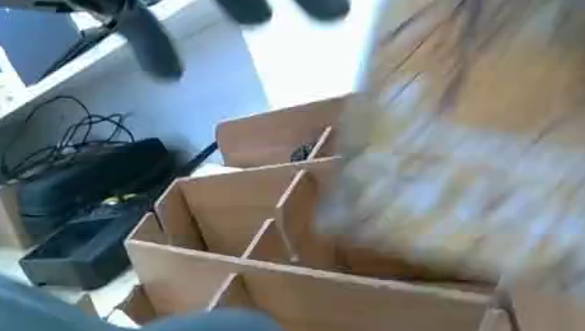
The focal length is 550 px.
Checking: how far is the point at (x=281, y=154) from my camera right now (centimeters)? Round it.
Approx. 28 cm.

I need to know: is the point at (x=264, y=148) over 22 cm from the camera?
Yes.

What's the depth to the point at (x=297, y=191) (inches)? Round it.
Approx. 9 in.

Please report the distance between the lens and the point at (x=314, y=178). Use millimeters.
Approx. 225 mm.

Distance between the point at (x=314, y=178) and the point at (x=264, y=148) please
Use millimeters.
Approx. 66 mm.

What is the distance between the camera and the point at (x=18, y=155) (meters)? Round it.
Approx. 1.04 m.

